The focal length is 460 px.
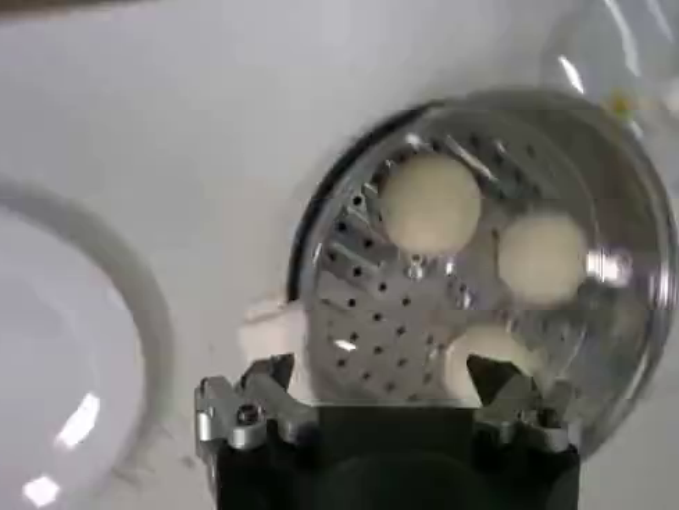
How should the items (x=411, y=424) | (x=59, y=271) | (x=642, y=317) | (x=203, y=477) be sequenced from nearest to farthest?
(x=411, y=424) → (x=642, y=317) → (x=59, y=271) → (x=203, y=477)

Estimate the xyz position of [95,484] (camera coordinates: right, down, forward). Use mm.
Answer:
(-251, 236, 477)

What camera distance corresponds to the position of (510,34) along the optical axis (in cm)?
52.2

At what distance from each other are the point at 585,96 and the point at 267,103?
1.294ft

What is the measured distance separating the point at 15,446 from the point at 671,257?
24.17 inches

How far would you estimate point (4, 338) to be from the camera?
0.432 m

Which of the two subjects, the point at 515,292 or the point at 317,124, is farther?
the point at 317,124

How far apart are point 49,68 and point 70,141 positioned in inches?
2.38

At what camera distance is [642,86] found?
0.579 metres

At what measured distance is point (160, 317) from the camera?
47.0 cm

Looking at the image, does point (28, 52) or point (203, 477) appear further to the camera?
point (203, 477)

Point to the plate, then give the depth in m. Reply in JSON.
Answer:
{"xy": [9, 346], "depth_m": 0.435}

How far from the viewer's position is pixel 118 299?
1.452 ft

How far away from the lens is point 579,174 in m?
0.368

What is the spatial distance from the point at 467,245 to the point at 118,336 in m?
0.338

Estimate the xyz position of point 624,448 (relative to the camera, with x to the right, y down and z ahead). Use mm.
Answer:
(386, 261, 595)

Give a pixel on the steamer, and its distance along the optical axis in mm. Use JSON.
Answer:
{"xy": [606, 179], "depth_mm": 353}

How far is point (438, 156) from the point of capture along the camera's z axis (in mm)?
348

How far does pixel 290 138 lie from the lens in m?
0.475
